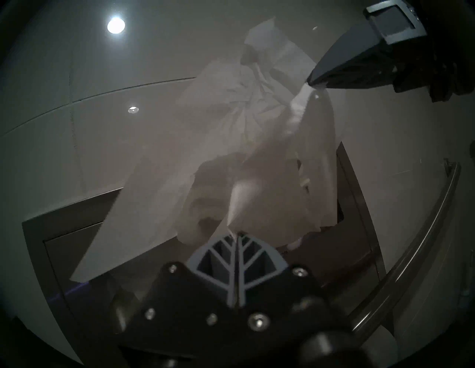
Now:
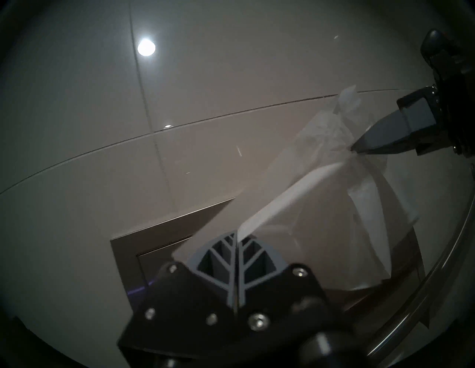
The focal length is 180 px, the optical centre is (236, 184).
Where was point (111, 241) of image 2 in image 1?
[22, 223]
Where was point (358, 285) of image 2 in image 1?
hidden
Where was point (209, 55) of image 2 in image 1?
[150, 21]
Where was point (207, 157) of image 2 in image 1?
[126, 130]
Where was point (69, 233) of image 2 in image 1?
out of view
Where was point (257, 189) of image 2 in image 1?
[185, 168]
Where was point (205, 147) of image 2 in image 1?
[125, 118]
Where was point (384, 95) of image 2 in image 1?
hidden
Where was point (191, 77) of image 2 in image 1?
[124, 42]
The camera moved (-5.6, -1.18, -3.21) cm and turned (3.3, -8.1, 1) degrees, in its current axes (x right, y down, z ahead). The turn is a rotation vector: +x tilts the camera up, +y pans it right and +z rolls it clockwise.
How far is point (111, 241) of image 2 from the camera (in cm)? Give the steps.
In image 1: (22, 223)
Lens distortion: too large to triangulate
Depth by eye ≈ 18.6 cm
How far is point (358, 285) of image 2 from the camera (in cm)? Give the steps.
In image 1: hidden, so can't triangulate
Depth by eye ≈ 21.8 cm
